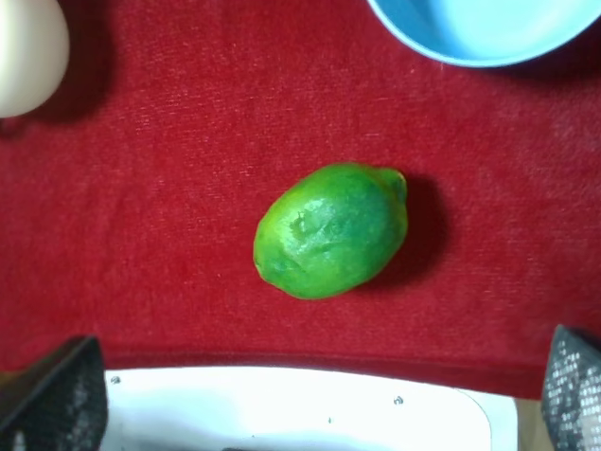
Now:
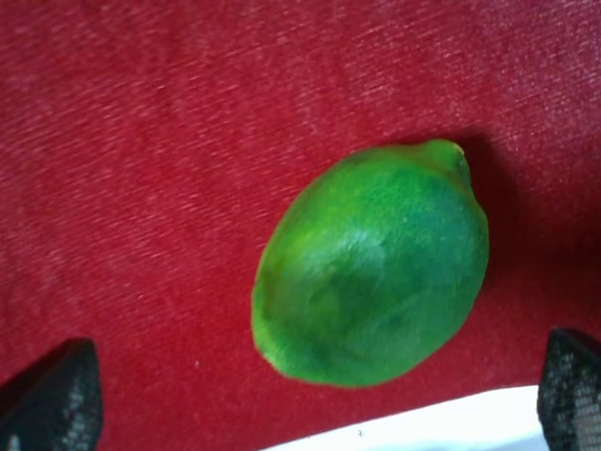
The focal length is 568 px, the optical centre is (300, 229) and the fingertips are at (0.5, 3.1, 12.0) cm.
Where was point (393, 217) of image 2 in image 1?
[341, 195]
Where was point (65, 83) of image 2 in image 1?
[199, 80]
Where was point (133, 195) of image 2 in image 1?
[215, 156]
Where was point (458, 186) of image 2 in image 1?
[387, 193]
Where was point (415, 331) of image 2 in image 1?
[336, 263]
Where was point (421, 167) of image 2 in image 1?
[368, 175]
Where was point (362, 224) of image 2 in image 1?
[324, 194]
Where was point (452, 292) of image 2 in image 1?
[363, 247]
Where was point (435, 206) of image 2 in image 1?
[366, 196]
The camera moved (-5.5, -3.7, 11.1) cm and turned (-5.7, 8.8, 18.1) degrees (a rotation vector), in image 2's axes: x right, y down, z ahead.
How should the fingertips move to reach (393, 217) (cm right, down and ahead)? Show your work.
In image 1: (341, 195)
Lens distortion: small
Corrected for the turn = (341, 195) rotated by (5.7, -8.8, -18.1) degrees = (233, 141)
Parallax in x = 233 − 393 = -160 px
Pixels from centre = 233 − 300 = -67 px
Depth = (focal length × move right − pixels from centre × move ahead) ÷ parallax = (568 × (-5.5) − (-67) × 11.1) ÷ (-160) = (-3124 − (-743.7)) ÷ (-160) = -2380.3 ÷ (-160) = 14.9 cm
Right of the camera = (x − centre x) × depth ÷ focal length = (393 − 300) × 14.9 ÷ 568 = 2.4 cm
Down from the camera = (y − centre y) × depth ÷ focal length = (217 − 229) × 14.9 ÷ 568 = -0.3 cm
Offset = (right, down, depth) − fingertips = (2.4, -0.3, 14.9) − (0.5, 3.1, 12.0) = (1.9, -3.4, 2.9) cm
Between the fingers? no
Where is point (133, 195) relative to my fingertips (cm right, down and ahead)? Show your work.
In image 1: (215, 156)
Lens distortion: small
Corrected for the turn = (215, 156) rotated by (5.7, -8.8, -18.1) degrees = (93, 141)
Parallax in y = 141 − 195 = -54 px
Pixels from centre = 141 − 229 = -88 px
Depth = (focal length × move down − pixels from centre × move ahead) ÷ parallax = (568 × (-3.7) − (-88) × 11.1) ÷ (-54) = (-2101.6 − (-976.8)) ÷ (-54) = -1124.8 ÷ (-54) = 20.8 cm
Right of the camera = (x − centre x) × depth ÷ focal length = (133 − 300) × 20.8 ÷ 568 = -6.1 cm
Down from the camera = (y − centre y) × depth ÷ focal length = (195 − 229) × 20.8 ÷ 568 = -1.2 cm
Offset = (right, down, depth) − fingertips = (-6.1, -1.2, 20.8) − (0.5, 3.1, 12.0) = (-6.6, -4.3, 8.8) cm
Between the fingers? no
